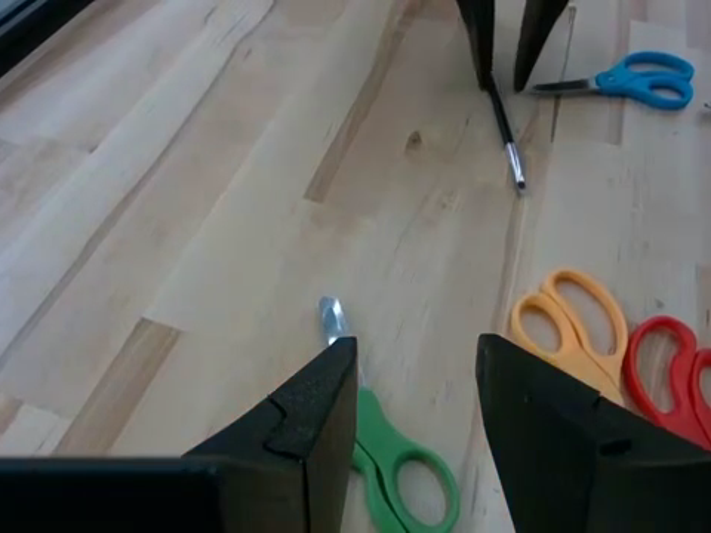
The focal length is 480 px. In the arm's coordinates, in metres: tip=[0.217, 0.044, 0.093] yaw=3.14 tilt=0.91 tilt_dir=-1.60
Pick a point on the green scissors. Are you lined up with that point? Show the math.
Green scissors: at (393, 467)
Where the gripper would land if it went straight down: (390, 452)
Gap right in the picture ≈ 0.001 m
Gap up in the picture ≈ -0.006 m
Picture right, in the arm's axes = (cos(yaw), sin(yaw)) = (cos(3.14), sin(3.14)) = (-1.000, 0.002)
Picture up, in the arm's axes = (-sin(yaw), cos(yaw)) = (-0.002, -1.000)
Move = gap right * picture right + gap up * picture up = 0.001 * (-1.000, 0.002) + (-0.006) * (-0.002, -1.000) = (-0.001, 0.006) m
New position = tip + move = (0.217, 0.044) + (-0.001, 0.006) = (0.216, 0.050) m
Length of the move = sqrt((-0.001)^2 + 0.006^2) = 0.006 m
Lined up (within 0.02 m)? 0.006 < 0.02, so yes
